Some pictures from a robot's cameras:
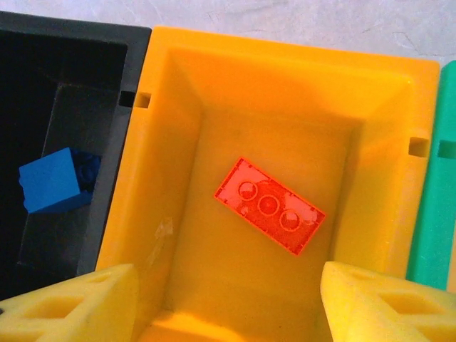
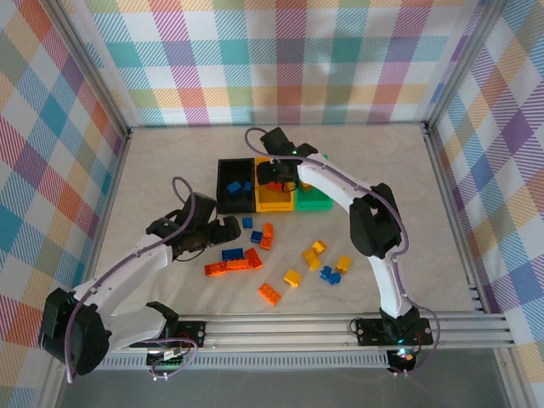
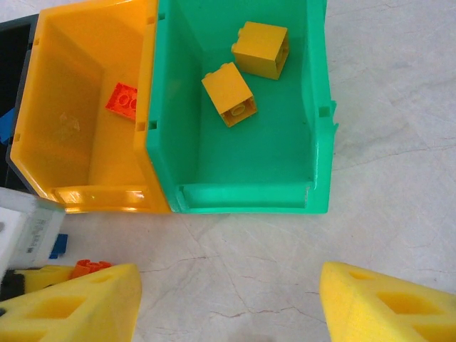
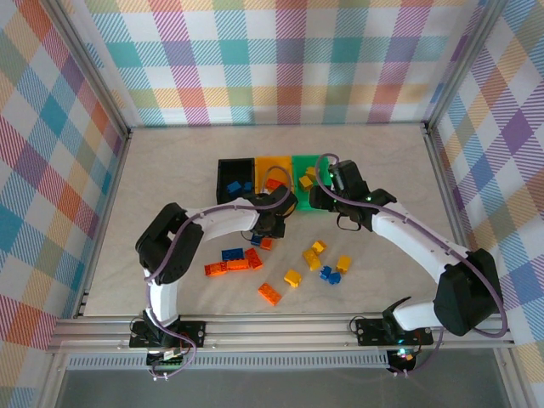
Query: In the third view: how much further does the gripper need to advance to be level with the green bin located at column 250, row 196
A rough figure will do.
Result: Roughly 11 cm ahead of the tips.
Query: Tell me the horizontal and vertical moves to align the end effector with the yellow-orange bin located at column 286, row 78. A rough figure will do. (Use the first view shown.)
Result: Shift it 3 cm to the right and 5 cm up.
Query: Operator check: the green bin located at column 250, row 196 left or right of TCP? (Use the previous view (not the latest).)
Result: From what I can see, right.
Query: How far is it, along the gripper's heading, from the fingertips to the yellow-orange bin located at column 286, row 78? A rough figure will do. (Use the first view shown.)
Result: Around 7 cm to go.
